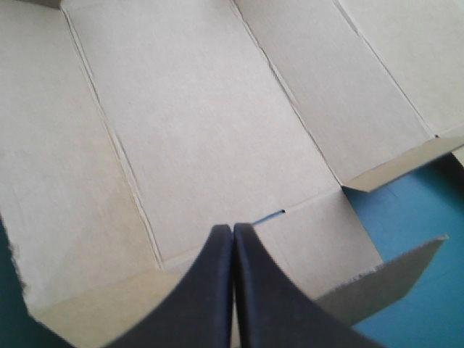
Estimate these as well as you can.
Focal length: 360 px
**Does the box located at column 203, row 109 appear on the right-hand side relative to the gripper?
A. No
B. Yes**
A

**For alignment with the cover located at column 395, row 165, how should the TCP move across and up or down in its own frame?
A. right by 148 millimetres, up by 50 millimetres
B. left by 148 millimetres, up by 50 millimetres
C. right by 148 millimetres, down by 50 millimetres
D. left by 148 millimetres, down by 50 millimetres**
C

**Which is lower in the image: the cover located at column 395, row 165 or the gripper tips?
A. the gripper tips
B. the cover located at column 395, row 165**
A

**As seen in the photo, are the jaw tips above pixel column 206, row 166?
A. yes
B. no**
B

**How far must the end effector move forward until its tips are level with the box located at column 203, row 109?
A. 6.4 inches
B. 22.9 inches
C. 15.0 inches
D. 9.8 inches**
D

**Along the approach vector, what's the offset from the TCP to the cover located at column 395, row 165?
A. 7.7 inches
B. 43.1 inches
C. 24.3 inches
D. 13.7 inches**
A

